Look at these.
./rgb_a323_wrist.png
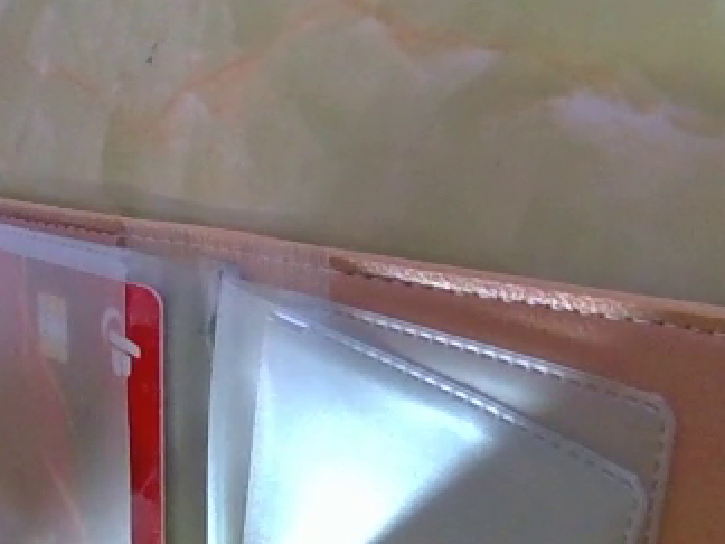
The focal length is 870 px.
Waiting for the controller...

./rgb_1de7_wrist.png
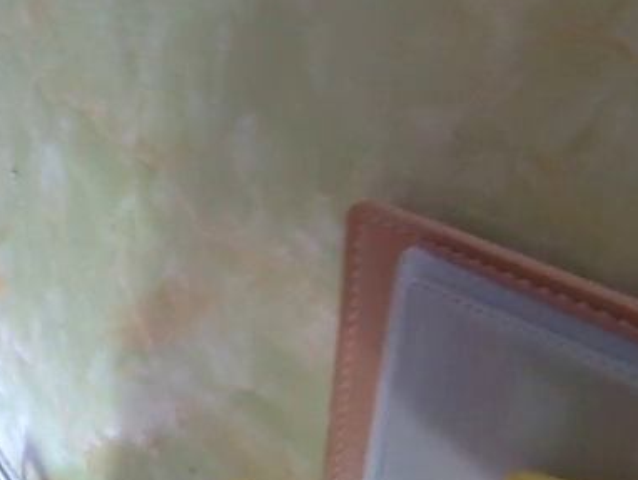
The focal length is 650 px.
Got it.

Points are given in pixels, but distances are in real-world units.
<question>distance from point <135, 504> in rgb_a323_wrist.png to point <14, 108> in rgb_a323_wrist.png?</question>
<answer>Around 7.7 centimetres.</answer>
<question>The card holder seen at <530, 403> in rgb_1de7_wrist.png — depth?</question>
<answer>9.4 centimetres, roughly.</answer>
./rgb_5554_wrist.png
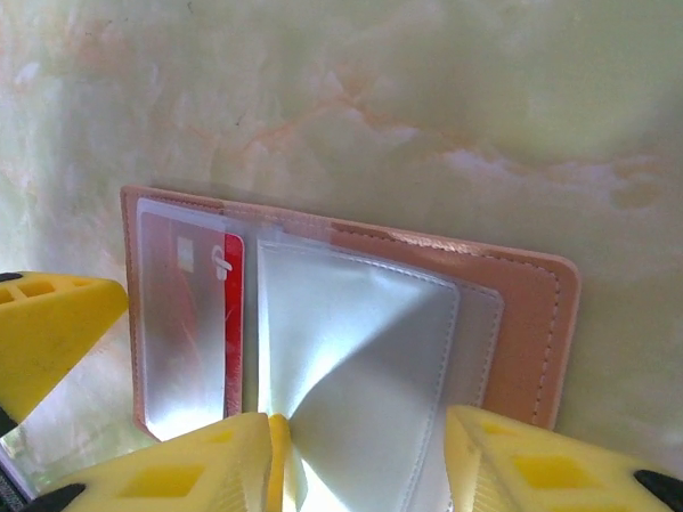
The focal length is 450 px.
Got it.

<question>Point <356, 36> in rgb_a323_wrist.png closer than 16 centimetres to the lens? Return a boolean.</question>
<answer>true</answer>
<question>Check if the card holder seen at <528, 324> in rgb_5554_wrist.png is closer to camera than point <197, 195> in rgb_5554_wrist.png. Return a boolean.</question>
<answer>true</answer>
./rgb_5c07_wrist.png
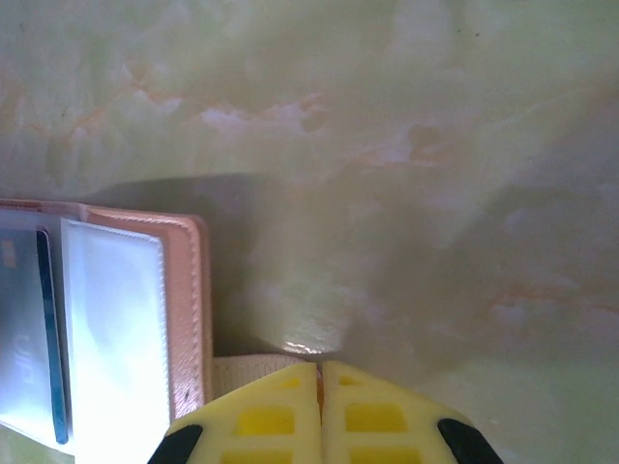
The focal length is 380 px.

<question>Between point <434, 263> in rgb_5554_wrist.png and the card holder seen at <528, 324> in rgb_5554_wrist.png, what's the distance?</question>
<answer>About 2.4 centimetres apart.</answer>
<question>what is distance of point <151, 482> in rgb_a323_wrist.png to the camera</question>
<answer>Its depth is about 13.9 centimetres.</answer>
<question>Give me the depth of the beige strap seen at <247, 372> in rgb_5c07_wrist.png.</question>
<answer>I'd say 10.8 centimetres.</answer>
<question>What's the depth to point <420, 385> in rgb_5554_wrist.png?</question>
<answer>Close to 10.8 centimetres.</answer>
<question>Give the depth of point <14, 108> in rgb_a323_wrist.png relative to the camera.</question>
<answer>Close to 16.4 centimetres.</answer>
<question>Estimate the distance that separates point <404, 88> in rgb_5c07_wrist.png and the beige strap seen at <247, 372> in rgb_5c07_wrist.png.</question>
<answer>Close to 8.7 centimetres.</answer>
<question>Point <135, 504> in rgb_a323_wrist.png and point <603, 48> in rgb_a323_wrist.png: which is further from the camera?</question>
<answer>point <135, 504> in rgb_a323_wrist.png</answer>
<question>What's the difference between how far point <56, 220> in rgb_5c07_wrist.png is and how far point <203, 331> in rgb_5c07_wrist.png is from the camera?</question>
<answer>About 3.5 centimetres.</answer>
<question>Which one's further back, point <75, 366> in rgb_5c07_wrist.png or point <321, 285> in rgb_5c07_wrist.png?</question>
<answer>It would be point <75, 366> in rgb_5c07_wrist.png.</answer>
